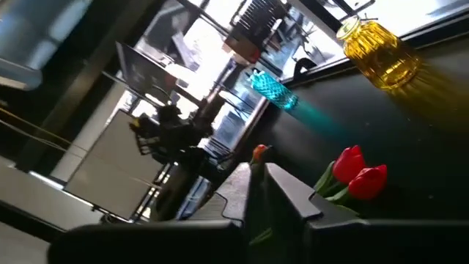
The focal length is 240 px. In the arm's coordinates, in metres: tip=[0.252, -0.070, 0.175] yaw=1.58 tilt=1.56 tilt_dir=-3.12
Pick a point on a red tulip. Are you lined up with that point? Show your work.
Red tulip: pixel (367, 184)
Spot straight below the gripper: below the picture
Offset right in the picture ≈ 0.004 m
Offset up in the picture ≈ 0.121 m
Picture right, in the arm's axes = (cos(yaw), sin(yaw)) = (cos(1.58), sin(1.58)) = (-0.009, 1.000)
Picture up, in the arm's axes = (-sin(yaw), cos(yaw)) = (-1.000, -0.009)
Move = offset right · picture right + offset up · picture up = 0.004 · (-0.009, 1.000) + 0.121 · (-1.000, -0.009) = (-0.121, 0.003) m
New position = tip + move = (0.252, -0.070) + (-0.121, 0.003) = (0.131, -0.067) m
Length of the move = √((-0.121)² + 0.003²) = 0.121 m
Lined up (within 0.02 m)? 0.121 ≥ 0.02, so no
